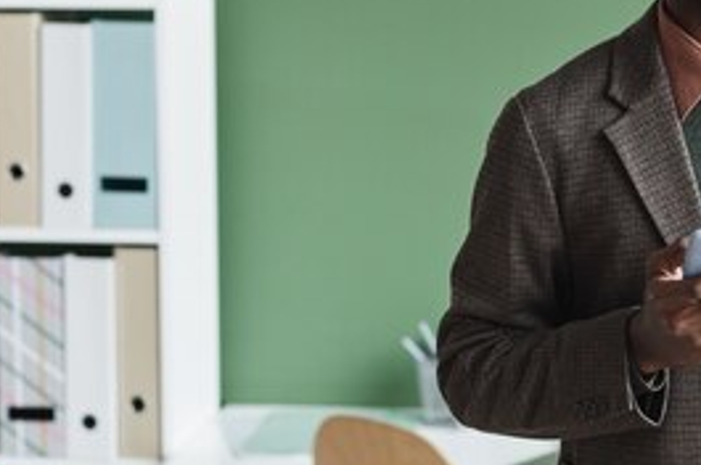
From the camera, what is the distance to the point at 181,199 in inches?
154

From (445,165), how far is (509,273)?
2087 mm

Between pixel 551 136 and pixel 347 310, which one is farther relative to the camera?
pixel 347 310

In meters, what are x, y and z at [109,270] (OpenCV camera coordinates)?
(-0.36, 0.06, 3.88)

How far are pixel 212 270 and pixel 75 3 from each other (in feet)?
1.73

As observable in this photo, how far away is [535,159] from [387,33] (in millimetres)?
2101

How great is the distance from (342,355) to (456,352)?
2121 millimetres

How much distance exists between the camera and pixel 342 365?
4.18 meters

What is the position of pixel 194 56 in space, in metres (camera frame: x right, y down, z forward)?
(-0.24, -0.27, 3.99)

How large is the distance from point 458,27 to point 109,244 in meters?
0.65

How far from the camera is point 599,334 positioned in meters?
1.92

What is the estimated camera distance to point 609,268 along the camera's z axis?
78.7 inches

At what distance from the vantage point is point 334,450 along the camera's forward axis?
3.44 meters

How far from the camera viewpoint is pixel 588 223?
78.9 inches

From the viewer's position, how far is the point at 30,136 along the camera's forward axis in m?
3.88

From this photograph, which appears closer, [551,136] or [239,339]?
[551,136]

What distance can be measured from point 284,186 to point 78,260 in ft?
1.38

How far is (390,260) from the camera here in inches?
163

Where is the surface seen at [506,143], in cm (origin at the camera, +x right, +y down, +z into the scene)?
(12, -7, 204)

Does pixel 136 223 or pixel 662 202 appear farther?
pixel 136 223

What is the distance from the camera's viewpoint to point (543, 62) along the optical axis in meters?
4.06
